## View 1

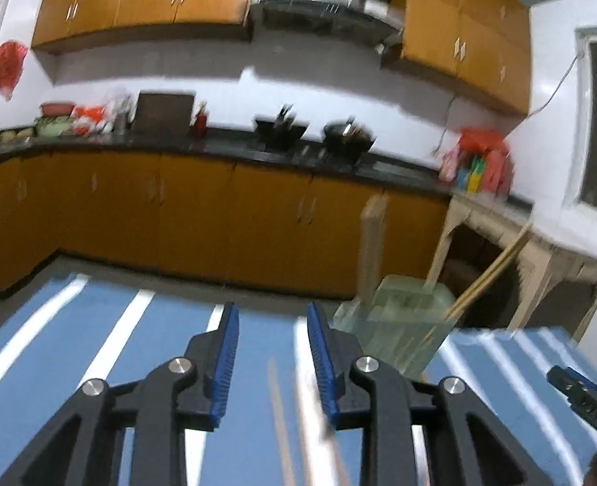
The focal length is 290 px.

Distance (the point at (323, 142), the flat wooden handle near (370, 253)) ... 1.55 m
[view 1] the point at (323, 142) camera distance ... 1.63 m
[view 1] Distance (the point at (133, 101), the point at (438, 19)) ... 2.10 m
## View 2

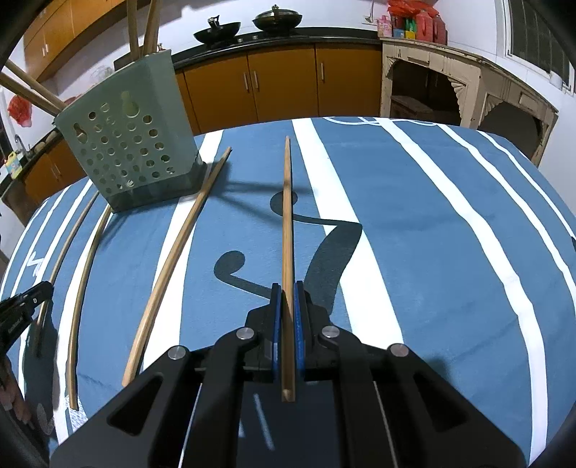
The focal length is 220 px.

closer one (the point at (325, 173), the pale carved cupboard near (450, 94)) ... the point at (325, 173)
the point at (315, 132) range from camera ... 0.27 m
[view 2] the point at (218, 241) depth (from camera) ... 0.16 m
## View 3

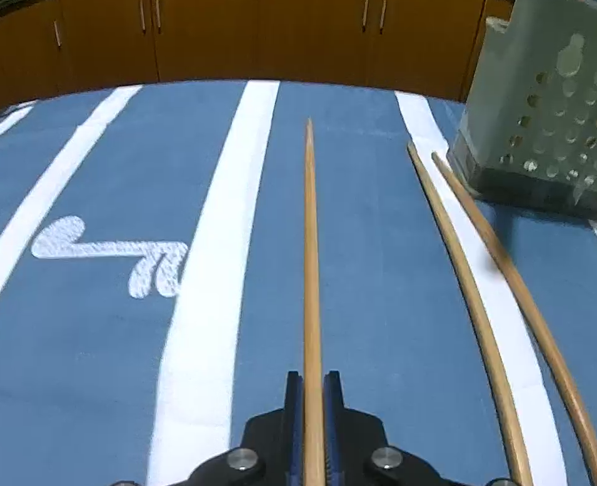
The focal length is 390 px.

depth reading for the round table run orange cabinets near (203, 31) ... 1.18 m
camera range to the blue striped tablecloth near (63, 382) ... 0.13 m
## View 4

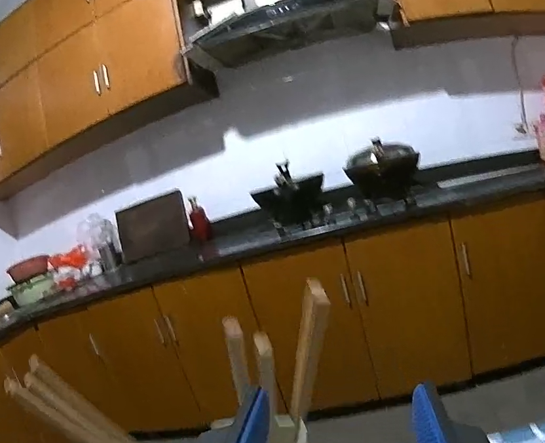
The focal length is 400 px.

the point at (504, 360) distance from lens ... 1.31 m
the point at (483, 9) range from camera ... 1.34 m
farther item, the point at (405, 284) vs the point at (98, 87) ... the point at (98, 87)
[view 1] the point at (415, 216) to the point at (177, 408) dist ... 1.59 m
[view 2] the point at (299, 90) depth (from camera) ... 1.11 m
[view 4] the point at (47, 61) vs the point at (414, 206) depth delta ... 0.43 m
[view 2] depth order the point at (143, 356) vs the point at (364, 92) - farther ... the point at (364, 92)
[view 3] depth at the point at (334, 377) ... 0.11 m
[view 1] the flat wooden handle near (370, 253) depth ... 0.21 m
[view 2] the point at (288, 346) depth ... 0.11 m
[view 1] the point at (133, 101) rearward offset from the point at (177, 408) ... 1.56 m
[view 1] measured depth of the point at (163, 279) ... 1.55 m
